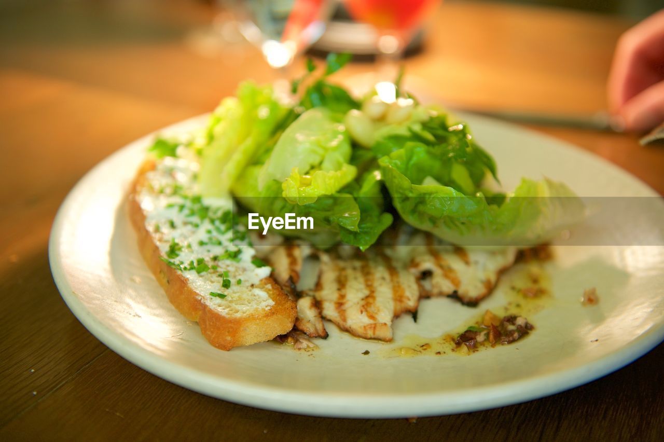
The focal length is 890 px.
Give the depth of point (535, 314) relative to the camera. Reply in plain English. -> Approximately 36.0 centimetres.
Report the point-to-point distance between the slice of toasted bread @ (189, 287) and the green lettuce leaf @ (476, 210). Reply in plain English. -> About 12.0 centimetres.
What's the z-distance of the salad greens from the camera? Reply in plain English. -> 39.5 centimetres from the camera.
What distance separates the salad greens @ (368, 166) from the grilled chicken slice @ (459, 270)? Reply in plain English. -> Around 6.2 centimetres.
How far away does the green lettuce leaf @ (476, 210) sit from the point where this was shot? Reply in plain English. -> It's about 36.3 centimetres away.
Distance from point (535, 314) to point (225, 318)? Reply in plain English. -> Around 12.6 centimetres, point to point.
